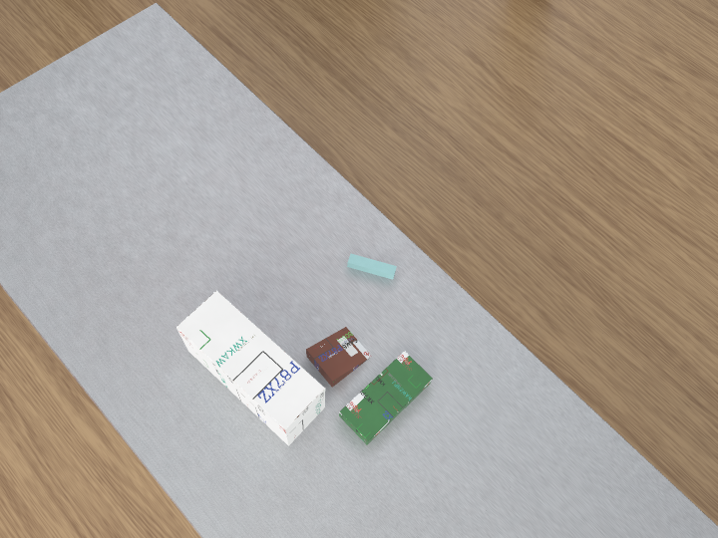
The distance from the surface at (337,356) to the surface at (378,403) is 9.3 cm.
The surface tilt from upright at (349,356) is 66 deg.
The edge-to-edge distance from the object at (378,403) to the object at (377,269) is 12.9 cm.
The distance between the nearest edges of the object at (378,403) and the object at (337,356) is 3.2 cm.
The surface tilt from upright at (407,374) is 90 deg.
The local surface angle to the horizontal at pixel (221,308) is 0 deg.
